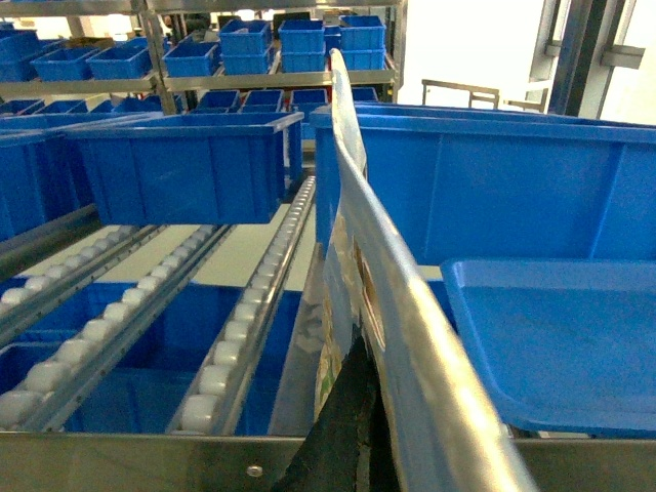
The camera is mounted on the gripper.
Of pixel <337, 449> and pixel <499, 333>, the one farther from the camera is pixel <499, 333>.
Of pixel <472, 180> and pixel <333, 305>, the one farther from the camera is pixel <472, 180>.
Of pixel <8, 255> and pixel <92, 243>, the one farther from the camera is pixel <92, 243>.
